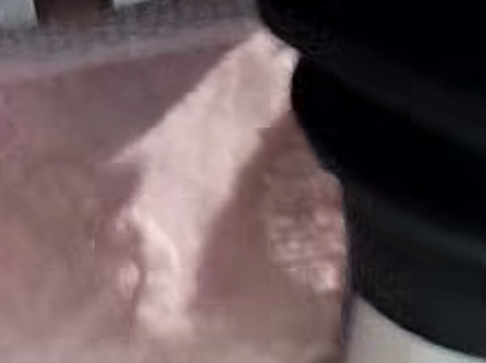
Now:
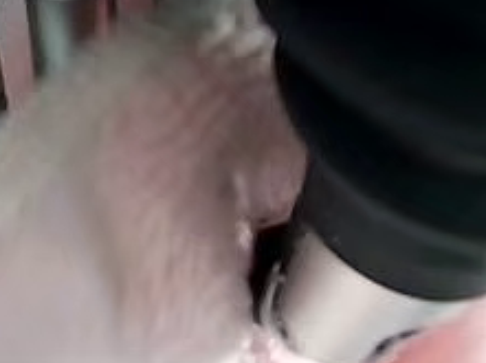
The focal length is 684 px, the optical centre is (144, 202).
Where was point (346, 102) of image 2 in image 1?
on the gripper
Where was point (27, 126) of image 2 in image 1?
moved
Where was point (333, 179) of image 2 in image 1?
on the gripper
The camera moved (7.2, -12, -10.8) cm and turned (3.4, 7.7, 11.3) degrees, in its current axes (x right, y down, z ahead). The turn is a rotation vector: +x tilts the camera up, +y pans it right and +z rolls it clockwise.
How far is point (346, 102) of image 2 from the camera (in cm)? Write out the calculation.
In image 1: it moves with the camera, so can't triangulate
Depth by eye ≈ 7.5 cm
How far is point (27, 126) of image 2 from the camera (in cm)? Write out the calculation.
In image 1: it moved, so can't triangulate
Depth by eye ≈ 14.1 cm
